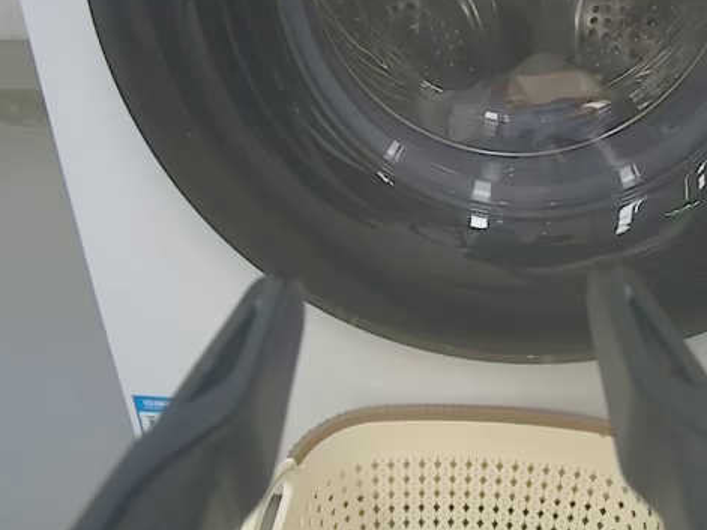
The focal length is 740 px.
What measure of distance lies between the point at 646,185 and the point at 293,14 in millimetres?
239

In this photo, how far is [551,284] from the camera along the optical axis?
0.45 meters

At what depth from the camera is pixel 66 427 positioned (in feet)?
2.44

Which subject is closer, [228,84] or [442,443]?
[228,84]

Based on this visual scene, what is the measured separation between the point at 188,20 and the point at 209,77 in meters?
0.03

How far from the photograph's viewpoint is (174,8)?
39.2 centimetres

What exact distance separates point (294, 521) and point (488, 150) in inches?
11.15

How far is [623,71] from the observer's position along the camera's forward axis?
16.81 inches

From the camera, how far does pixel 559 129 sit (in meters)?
0.45

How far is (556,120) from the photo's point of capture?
45.2 cm

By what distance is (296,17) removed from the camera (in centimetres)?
43.0

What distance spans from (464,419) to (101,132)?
0.32m

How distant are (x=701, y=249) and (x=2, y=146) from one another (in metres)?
1.02

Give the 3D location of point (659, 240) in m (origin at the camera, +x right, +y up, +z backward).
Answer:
(0.186, 0.013, -0.431)

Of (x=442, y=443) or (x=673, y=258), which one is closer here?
(x=673, y=258)

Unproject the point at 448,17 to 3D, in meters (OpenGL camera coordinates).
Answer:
(0.057, 0.152, -0.437)

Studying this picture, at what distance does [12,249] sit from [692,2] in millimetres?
816

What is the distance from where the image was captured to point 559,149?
1.492 ft

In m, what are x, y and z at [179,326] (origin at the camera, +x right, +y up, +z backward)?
(-0.122, -0.042, -0.563)

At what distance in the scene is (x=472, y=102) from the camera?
1.511 feet
